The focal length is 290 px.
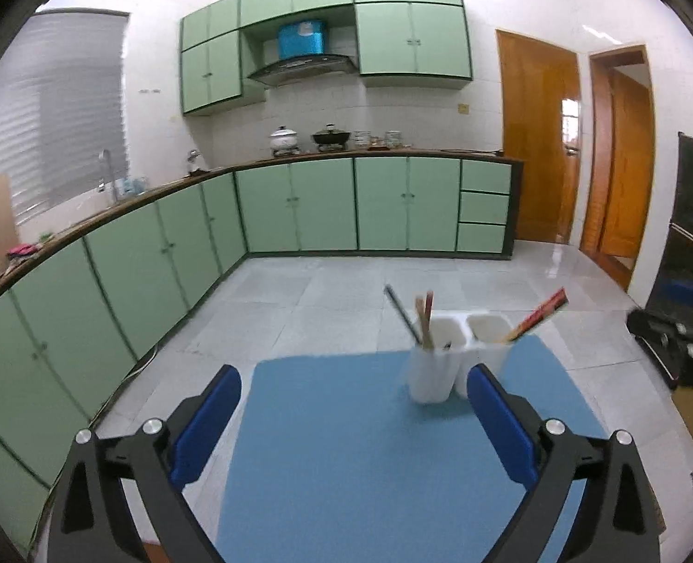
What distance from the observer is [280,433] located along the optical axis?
0.367m

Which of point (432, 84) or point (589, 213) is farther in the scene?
point (589, 213)

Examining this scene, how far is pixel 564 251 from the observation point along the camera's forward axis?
214.1cm

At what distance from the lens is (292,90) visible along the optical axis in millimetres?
2077

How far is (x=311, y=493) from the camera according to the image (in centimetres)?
28.2

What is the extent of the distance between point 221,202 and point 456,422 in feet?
6.661

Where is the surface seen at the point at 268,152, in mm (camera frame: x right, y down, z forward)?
(-724, -1197, 2382)

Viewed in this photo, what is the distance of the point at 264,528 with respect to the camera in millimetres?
234

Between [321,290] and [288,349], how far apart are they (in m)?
0.545

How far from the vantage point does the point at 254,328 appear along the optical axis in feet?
4.759

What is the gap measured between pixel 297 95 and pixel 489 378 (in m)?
2.659

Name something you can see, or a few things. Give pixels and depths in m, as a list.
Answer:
- white two-cup utensil holder (450,358): 0.342 m
- blue mat (352,473): 0.306 m

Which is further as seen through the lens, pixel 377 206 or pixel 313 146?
pixel 313 146

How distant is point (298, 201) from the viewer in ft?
6.670

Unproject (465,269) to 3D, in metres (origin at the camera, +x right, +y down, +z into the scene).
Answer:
(0.833, -0.091, 1.884)

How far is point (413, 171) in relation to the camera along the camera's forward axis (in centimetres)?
178.9

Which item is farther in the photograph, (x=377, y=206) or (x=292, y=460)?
(x=377, y=206)

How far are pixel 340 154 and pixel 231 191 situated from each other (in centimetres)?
87.9
